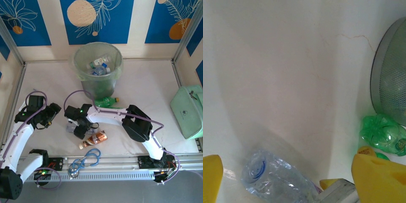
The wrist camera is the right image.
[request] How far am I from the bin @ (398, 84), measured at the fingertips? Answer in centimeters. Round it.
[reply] Looks like 25 centimeters.
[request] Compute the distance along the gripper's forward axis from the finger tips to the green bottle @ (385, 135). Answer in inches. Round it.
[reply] Roughly 6 inches ahead of the tips.
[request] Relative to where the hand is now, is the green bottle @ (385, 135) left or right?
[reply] Right, no doubt.
